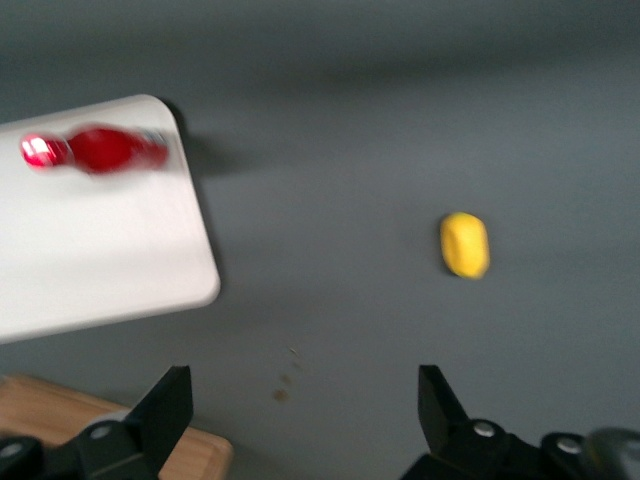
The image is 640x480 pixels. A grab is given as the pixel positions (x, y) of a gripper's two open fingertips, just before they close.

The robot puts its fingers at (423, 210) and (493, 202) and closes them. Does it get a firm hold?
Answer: No

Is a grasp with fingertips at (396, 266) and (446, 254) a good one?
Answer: No

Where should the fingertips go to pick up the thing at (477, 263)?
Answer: [[436, 248], [486, 237]]

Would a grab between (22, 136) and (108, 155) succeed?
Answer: Yes

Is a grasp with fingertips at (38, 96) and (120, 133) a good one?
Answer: No

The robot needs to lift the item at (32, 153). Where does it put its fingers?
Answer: [[58, 185], [73, 119]]

